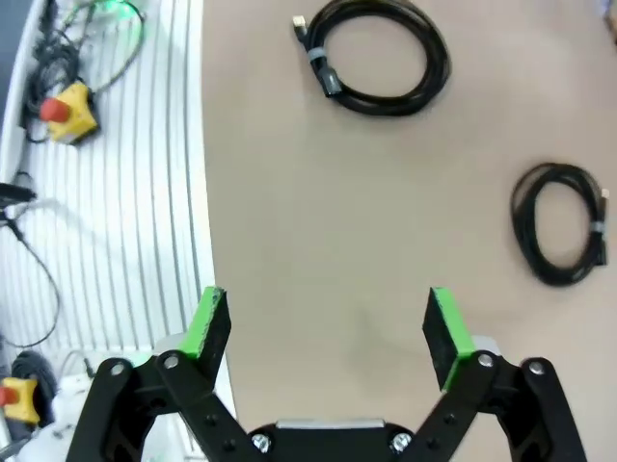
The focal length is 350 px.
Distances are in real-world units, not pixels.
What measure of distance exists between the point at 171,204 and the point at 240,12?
28.6 cm

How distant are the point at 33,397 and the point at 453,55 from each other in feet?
2.76

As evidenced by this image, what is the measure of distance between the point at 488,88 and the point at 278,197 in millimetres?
262

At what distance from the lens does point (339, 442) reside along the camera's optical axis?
0.240 feet

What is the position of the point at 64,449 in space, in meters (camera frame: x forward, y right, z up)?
(0.270, -0.277, -0.236)

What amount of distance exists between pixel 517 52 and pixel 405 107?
185 millimetres

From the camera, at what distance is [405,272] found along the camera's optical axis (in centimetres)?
32.6

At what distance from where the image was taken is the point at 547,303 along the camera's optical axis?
1.040ft

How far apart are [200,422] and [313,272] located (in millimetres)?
257

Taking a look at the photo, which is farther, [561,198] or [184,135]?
[184,135]

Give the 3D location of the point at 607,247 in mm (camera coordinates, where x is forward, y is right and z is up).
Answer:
(314, 365, -9)

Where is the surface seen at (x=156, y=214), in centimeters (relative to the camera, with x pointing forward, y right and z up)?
(48.7, -22.8, 3.9)

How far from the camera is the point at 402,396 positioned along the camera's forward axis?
321mm

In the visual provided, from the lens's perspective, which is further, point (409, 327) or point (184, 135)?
point (184, 135)

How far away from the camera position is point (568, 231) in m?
0.32

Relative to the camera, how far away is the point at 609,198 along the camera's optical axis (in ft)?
1.04

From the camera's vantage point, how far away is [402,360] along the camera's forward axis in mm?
323

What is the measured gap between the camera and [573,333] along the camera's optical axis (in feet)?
1.03

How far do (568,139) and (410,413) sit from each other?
14.24 inches

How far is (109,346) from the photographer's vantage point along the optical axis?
1.581 ft
